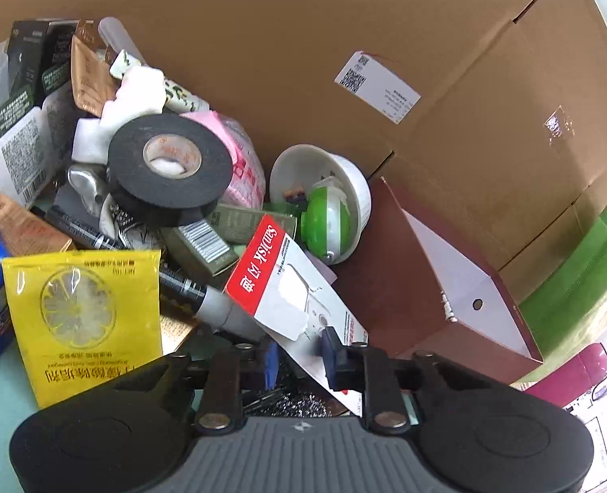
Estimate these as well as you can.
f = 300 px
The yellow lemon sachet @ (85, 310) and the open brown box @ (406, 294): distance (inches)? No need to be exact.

8 inches

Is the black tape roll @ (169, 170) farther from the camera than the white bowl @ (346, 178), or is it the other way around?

the white bowl

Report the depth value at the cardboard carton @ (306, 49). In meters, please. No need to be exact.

0.22 meters

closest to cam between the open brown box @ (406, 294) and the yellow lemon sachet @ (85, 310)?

the yellow lemon sachet

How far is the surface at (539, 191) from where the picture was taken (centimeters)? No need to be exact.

34 centimeters

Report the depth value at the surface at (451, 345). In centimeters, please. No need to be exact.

19 centimeters

